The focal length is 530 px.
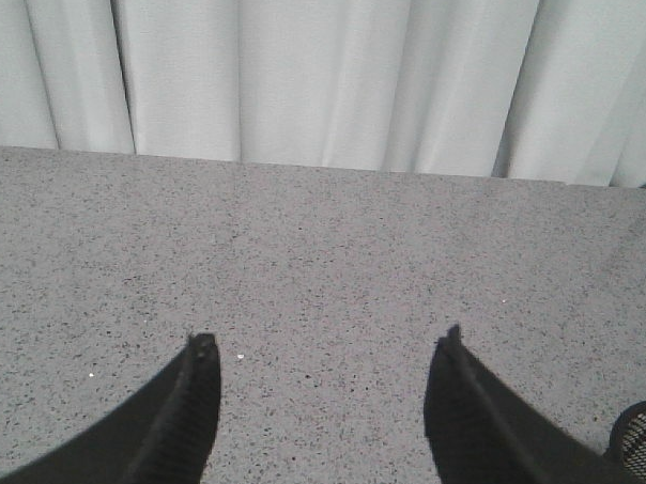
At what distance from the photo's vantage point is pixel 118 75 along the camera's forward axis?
1.621 ft

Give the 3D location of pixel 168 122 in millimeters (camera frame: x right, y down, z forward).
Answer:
(-154, -120, 526)

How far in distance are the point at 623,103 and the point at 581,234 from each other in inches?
5.96

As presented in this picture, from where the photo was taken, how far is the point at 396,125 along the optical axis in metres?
0.578

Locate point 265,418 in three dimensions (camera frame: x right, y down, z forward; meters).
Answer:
(-0.036, 0.111, 0.338)

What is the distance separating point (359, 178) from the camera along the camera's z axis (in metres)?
0.569

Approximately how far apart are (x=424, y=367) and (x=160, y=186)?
0.973 ft

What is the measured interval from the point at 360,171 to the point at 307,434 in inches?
12.72

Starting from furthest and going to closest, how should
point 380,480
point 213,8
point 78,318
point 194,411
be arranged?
point 213,8, point 78,318, point 380,480, point 194,411

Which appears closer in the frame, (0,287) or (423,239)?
(0,287)

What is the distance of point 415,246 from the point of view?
49.3cm

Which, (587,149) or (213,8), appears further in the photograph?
(587,149)

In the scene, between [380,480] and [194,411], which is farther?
[380,480]

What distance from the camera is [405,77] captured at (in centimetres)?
54.6

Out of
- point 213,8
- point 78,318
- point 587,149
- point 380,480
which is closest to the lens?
point 380,480

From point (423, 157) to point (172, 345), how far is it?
1.168 ft

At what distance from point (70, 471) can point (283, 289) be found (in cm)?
36.0

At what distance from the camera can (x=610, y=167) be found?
62.5cm

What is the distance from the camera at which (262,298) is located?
414mm

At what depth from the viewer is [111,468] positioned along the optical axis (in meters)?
0.067

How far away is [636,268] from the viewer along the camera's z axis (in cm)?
51.4

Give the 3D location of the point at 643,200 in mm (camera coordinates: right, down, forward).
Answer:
(377, -49, 620)

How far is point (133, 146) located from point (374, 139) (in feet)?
0.830
